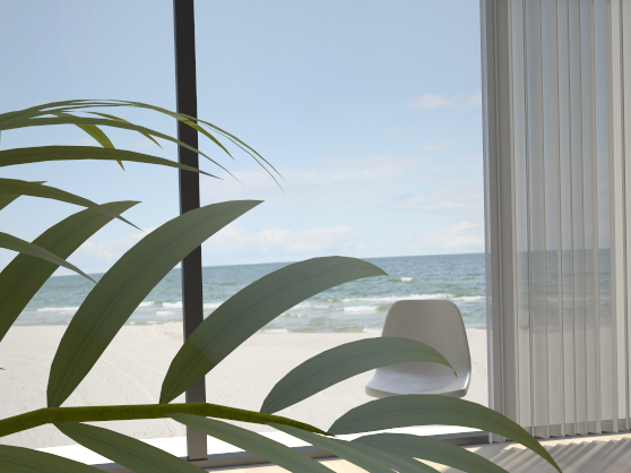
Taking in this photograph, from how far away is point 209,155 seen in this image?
1431cm

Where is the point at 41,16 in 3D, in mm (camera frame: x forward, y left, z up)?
(13648, 3800, 3050)

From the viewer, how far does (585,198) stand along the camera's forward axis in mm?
4420

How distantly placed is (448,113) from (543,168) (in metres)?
10.4

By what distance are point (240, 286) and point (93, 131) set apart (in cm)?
1386

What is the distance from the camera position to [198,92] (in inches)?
561

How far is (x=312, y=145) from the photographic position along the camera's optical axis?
14.5 meters

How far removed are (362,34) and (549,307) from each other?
10.6 metres

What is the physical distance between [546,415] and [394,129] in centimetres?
1047

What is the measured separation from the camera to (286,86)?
1443 cm

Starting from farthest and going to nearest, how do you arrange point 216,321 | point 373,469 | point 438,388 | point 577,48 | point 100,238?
1. point 100,238
2. point 577,48
3. point 438,388
4. point 216,321
5. point 373,469

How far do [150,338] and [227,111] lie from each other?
136 inches

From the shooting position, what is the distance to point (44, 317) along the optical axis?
45.2 ft

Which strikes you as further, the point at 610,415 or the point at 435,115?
the point at 435,115

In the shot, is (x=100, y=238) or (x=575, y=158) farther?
(x=100, y=238)

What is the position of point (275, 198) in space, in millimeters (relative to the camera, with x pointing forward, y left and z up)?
(14478, 586, 549)

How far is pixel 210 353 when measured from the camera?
38cm

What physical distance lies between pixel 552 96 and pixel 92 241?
10.5m

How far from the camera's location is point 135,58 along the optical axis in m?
14.0

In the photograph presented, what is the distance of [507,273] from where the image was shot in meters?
4.32

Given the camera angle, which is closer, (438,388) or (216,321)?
(216,321)

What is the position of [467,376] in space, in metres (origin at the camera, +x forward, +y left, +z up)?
(3.83, -0.57, -0.53)

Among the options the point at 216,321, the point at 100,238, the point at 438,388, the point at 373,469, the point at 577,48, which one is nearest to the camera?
the point at 373,469
